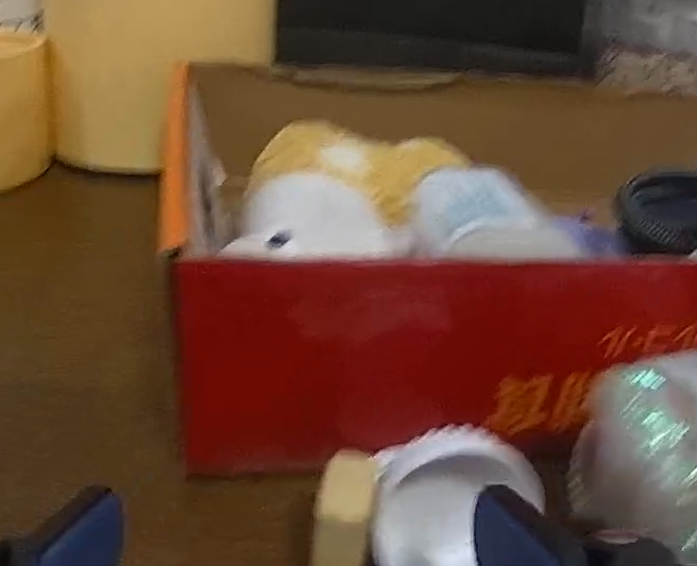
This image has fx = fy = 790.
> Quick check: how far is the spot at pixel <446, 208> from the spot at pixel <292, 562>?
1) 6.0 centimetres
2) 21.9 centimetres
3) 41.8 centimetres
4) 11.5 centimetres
4
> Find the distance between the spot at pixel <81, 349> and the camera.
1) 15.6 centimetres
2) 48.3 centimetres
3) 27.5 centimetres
3
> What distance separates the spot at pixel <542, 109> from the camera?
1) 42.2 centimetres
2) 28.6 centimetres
1
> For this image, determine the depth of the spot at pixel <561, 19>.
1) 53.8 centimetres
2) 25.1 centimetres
1
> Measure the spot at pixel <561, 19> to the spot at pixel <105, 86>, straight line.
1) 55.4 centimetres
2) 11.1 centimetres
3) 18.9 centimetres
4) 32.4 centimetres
4
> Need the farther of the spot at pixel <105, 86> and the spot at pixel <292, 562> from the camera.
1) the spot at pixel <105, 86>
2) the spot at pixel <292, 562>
1
